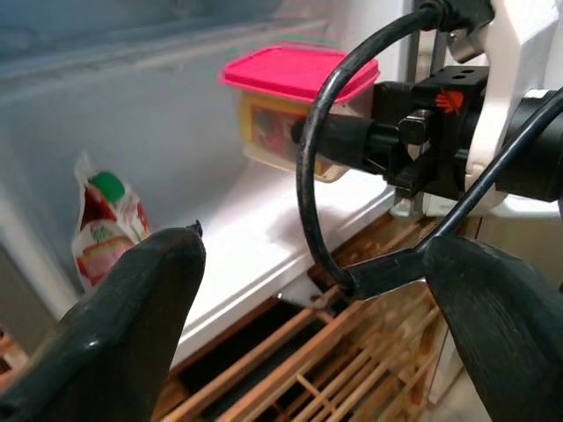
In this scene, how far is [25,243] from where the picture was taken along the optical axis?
19.5 centimetres

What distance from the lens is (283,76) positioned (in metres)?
0.216

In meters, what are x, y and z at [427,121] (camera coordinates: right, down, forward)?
(0.064, -0.041, 0.158)

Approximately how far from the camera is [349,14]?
38.6 centimetres

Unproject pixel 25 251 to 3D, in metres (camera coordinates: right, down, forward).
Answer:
(-0.144, 0.022, 0.196)

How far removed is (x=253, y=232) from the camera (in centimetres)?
39.5

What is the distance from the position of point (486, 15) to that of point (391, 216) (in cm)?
35.3

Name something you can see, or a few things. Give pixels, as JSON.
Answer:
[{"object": "black cable", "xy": [307, 176]}]

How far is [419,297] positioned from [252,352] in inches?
15.57

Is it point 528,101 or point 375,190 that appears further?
point 375,190

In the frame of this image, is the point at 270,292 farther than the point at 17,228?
Yes

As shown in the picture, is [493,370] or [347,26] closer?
[493,370]

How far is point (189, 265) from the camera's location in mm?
88

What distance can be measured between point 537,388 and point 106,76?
13.13 inches

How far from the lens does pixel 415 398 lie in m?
0.833

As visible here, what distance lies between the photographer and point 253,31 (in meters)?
0.403

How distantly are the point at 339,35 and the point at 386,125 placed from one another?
0.287 m

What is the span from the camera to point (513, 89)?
0.447 feet
